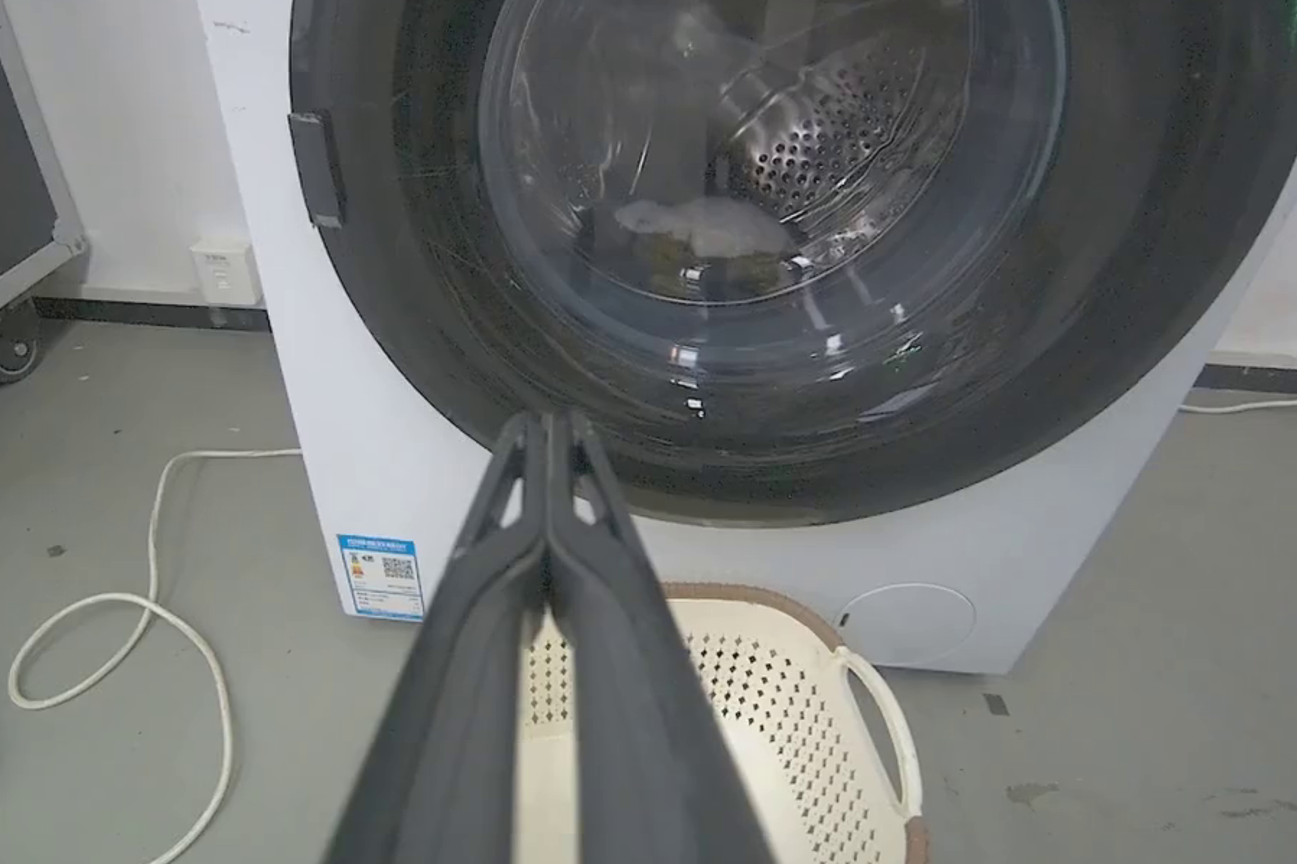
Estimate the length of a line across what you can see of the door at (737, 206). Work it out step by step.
Actual size ≈ 48.7 cm
Opposite edges: (309, 206), (1270, 206)
Size in the image = 1270 − 309 = 961 px
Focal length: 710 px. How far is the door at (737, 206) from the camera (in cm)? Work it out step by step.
Depth = focal length × actual size / size in the image = 710 × 48.7 / 961 = 36.0 cm
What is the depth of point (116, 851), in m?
0.532
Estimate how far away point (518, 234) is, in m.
0.448
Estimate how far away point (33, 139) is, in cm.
99.0
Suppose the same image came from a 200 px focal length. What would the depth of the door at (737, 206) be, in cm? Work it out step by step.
Depth = focal length × actual size / size in the image = 200 × 48.7 / 961 = 10.1 cm
